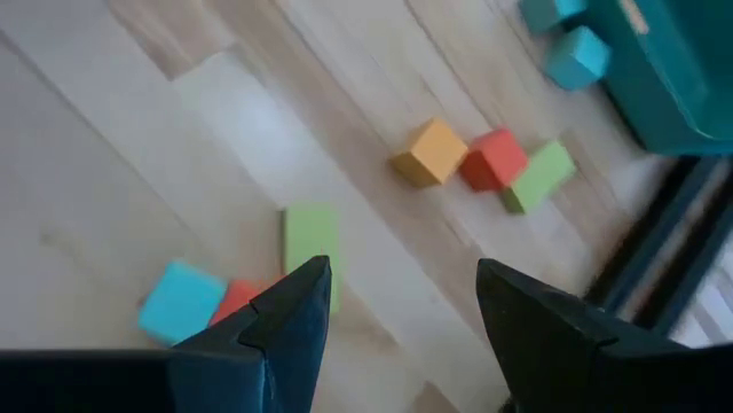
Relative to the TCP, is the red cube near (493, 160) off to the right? yes
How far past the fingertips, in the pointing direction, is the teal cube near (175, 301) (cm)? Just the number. 4.9
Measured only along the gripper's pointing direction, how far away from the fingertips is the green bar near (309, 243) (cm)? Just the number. 9.9
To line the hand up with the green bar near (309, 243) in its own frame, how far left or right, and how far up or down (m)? left by 0.047, down by 0.039
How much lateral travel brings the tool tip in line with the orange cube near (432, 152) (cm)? right by 2.6
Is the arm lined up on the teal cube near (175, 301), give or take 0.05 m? no
